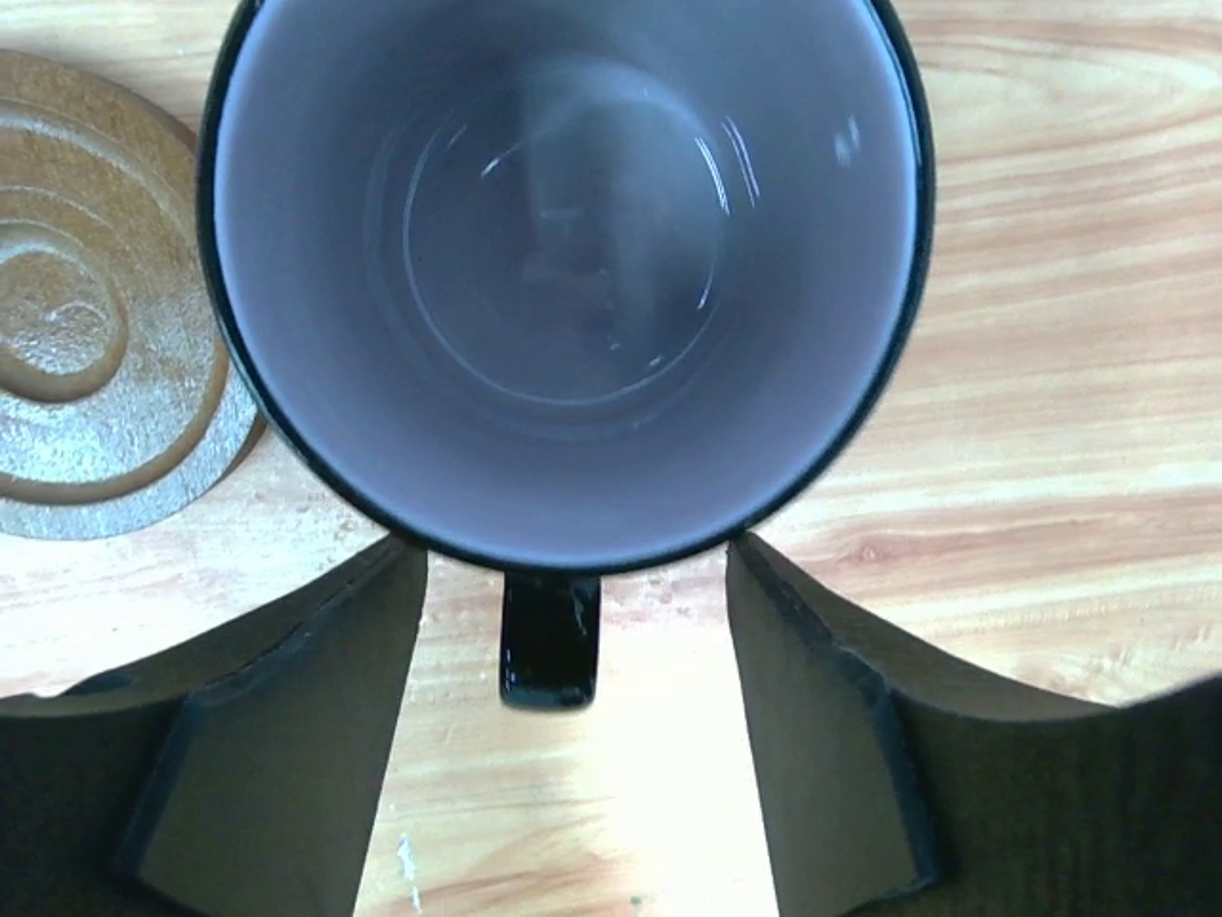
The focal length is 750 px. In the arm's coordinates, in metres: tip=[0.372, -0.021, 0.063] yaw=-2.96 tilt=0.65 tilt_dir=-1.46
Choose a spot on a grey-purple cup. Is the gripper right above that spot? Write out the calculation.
Grey-purple cup: pixel (566, 268)
Where the gripper would land: (573, 551)
Offset right in the image ≈ -0.001 m
Offset up in the image ≈ 0.056 m
Image right, in the arm's axes = (cos(yaw), sin(yaw)) = (cos(-2.96), sin(-2.96)) = (-0.984, -0.181)
Image up, in the arm's axes = (-sin(yaw), cos(yaw)) = (0.181, -0.984)
Move = offset right * image right + offset up * image up = -0.001 * (-0.984, -0.181) + 0.056 * (0.181, -0.984) = (0.011, -0.055) m
Goal = tip + move = (0.372, -0.021) + (0.011, -0.055) = (0.383, -0.076) m
Length of the move = sqrt(0.011^2 + (-0.055)^2) = 0.056 m
Lined up (within 0.02 m)? 0.056 >= 0.02, so no
